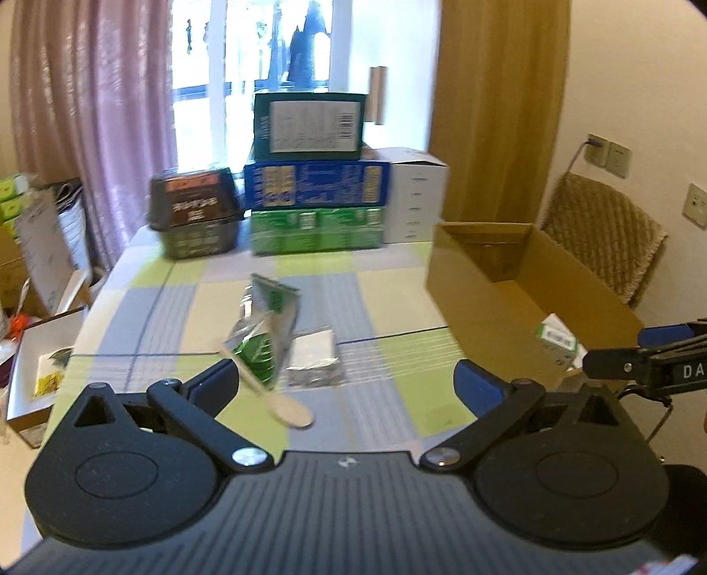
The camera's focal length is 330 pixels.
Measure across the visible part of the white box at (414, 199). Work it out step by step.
True size: about 20.4 cm
Edge pixels: (411, 149), (418, 242)
Size in the image = sqrt((418 - 411)^2 + (242 - 149)^2) = 93 px
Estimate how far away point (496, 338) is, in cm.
35.7
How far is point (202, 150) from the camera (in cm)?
153.3
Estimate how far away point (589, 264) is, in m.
0.74
